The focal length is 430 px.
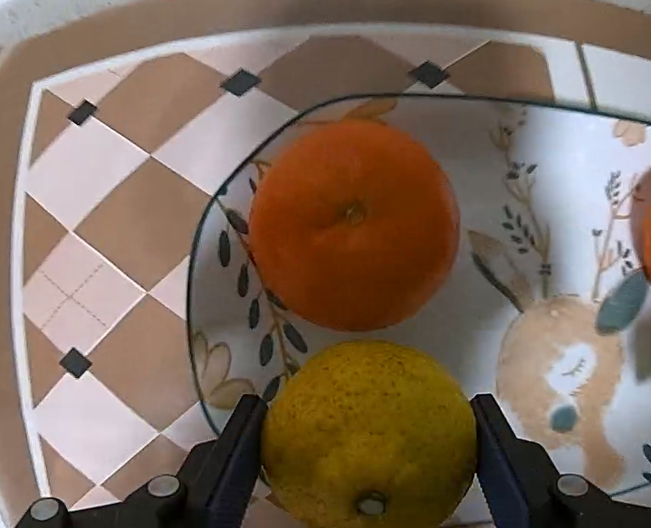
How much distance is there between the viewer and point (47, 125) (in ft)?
0.59

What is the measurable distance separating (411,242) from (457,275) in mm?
53

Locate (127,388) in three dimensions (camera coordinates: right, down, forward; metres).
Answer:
(-0.088, 0.053, 0.168)

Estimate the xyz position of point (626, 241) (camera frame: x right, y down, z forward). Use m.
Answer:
(0.133, -0.012, 0.156)

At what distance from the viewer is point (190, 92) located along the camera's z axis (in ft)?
0.58

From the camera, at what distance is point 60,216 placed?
0.18 m

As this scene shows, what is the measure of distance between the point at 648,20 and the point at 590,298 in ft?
0.61

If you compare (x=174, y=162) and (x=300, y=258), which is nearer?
(x=300, y=258)

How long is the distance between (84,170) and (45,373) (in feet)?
0.32

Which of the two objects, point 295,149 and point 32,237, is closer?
point 295,149

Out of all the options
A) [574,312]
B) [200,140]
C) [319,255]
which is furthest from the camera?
[200,140]

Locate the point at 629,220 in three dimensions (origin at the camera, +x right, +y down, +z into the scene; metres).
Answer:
(0.136, -0.022, 0.156)

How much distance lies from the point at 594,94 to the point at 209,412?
22.2 centimetres

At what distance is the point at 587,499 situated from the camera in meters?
0.06

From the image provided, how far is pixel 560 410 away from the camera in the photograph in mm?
151

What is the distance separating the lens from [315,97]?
17.4 centimetres

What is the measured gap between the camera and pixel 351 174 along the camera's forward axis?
0.367 ft

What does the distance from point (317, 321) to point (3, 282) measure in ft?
0.57

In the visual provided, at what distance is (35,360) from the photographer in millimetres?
171

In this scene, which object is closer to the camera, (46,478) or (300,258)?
(300,258)

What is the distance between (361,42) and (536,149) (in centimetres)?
9.1

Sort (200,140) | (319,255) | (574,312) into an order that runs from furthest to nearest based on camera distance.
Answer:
(200,140) > (574,312) > (319,255)

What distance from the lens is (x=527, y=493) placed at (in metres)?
0.07
